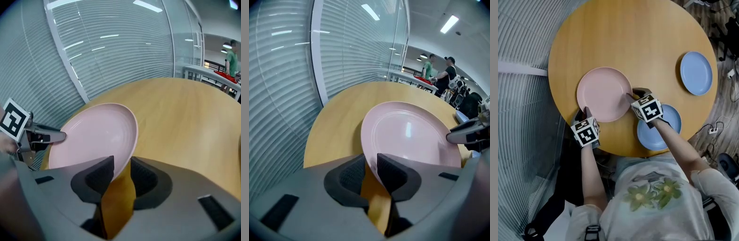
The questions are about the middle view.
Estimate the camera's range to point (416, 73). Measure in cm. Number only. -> 347.7
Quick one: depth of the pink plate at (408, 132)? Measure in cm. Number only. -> 17.5
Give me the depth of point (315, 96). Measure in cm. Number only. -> 23.6
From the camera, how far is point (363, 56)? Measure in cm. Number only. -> 38.2
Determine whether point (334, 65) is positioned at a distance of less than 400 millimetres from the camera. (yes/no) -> Yes.
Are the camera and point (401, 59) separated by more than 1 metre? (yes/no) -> Yes.
